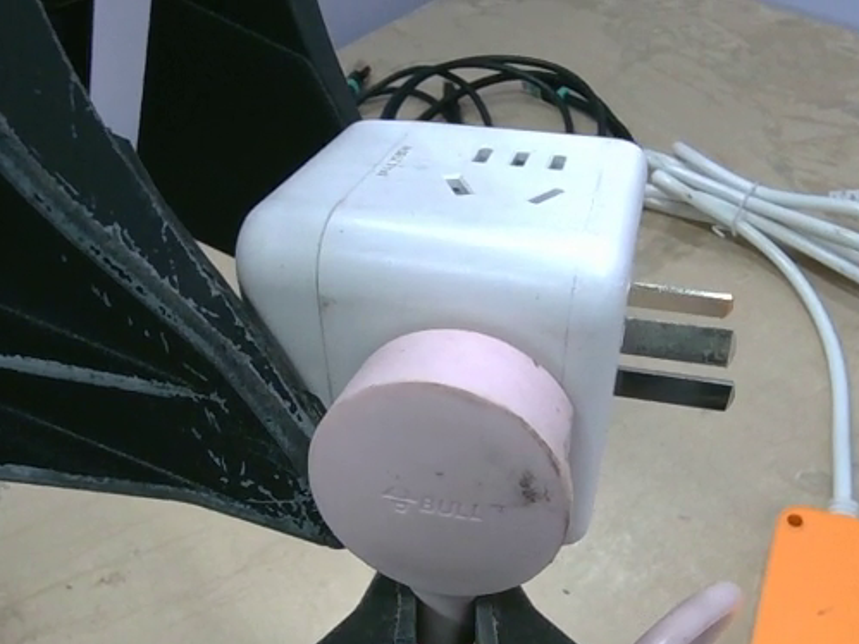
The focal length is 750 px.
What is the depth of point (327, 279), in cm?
10.4
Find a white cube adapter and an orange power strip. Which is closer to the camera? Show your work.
White cube adapter: pixel (446, 229), depth: about 10.3 cm
Orange power strip: pixel (842, 558), depth: about 27.9 cm
Depths: 10.3 < 27.9
Closer to the camera: white cube adapter
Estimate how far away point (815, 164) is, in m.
0.460
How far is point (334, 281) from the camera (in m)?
0.104
